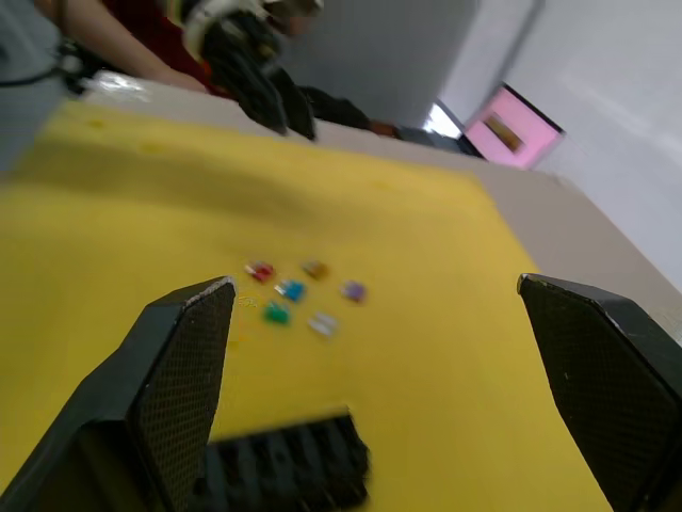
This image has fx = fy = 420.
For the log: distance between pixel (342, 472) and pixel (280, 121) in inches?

Roughly 9.8 in

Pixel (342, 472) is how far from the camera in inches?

Roughly 8.2 in

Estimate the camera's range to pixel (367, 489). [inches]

Roughly 9.2 in

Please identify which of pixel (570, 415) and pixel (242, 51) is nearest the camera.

Pixel (570, 415)

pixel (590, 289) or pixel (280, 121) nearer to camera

Pixel (590, 289)

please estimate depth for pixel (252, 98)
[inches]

Roughly 12.8 in

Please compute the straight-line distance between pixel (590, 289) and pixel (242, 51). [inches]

Roughly 12.7 in

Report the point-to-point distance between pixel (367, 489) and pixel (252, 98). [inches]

Roughly 11.0 in

